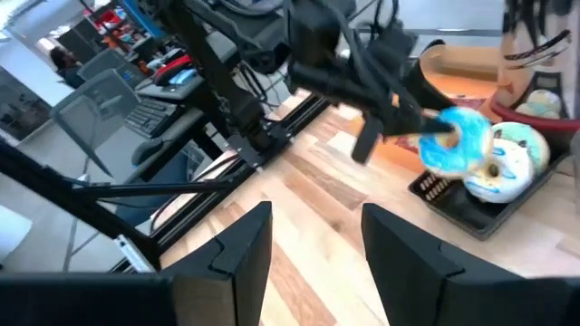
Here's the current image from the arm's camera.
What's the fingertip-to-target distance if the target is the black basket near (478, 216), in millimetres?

375 mm

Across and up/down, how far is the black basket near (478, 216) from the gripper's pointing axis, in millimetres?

240 mm to the right, then 148 mm down

